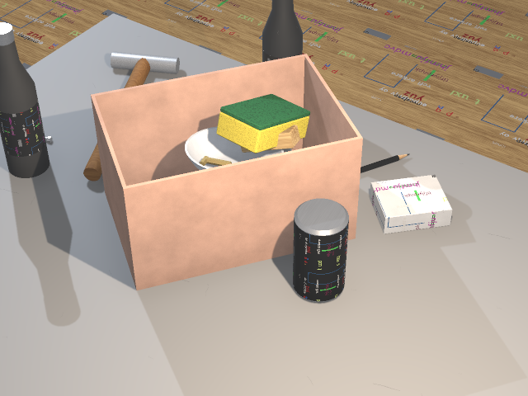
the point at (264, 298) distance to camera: 1.25 meters
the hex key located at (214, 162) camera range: 1.29 meters
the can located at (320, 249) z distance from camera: 1.18 meters
